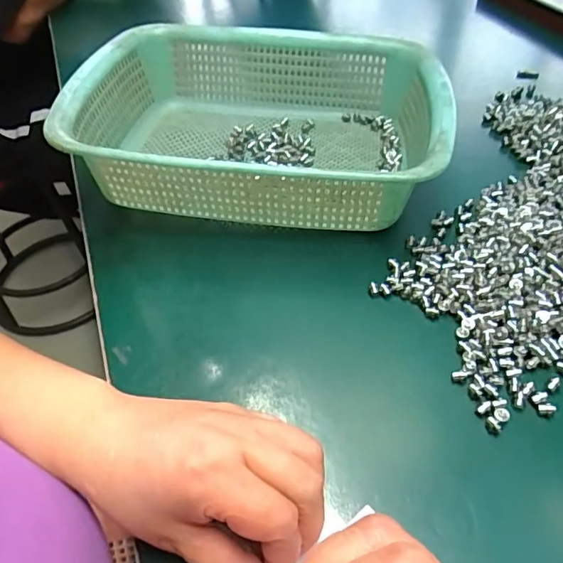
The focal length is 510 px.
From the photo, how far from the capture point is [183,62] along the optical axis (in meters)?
0.506

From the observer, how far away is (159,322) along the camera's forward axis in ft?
1.150

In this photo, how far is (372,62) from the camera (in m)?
0.484

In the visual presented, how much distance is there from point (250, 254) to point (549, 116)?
321 millimetres

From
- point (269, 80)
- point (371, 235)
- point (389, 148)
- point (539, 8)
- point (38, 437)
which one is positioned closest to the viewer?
point (38, 437)

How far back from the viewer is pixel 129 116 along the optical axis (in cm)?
47.7

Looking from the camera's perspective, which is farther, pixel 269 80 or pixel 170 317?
pixel 269 80

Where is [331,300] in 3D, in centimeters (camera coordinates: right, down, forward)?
(3.6, 1.3, 36.2)

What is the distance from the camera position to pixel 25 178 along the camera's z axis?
1014 millimetres

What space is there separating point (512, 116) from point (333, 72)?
0.181m

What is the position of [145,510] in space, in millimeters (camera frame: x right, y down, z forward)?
(-59, 99, 221)

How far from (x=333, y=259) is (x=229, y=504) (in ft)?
0.707

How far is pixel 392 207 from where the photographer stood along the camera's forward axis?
1.241ft

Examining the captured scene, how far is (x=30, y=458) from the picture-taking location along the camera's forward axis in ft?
0.800

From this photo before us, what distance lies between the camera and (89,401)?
0.859 ft

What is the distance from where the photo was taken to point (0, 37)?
75.1 centimetres

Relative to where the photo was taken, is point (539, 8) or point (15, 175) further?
point (15, 175)

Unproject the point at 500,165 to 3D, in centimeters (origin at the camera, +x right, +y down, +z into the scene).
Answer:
(19.6, -10.4, 45.7)

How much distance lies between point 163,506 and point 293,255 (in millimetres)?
221

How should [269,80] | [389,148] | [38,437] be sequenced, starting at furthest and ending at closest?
[269,80] → [389,148] → [38,437]

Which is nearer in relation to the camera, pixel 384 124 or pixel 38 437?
pixel 38 437

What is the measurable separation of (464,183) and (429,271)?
0.114 m

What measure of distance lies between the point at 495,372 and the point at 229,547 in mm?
184
